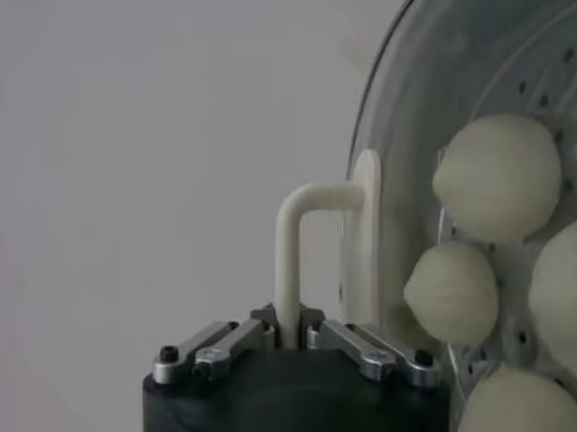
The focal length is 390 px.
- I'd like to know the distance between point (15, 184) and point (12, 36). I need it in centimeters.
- 22.6 centimeters
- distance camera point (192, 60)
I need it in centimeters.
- 56.7 centimeters
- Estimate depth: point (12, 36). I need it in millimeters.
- 550 millimeters
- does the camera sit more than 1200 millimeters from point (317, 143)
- Nope
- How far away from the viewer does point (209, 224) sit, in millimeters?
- 535 millimeters
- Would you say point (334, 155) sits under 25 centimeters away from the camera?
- Nope
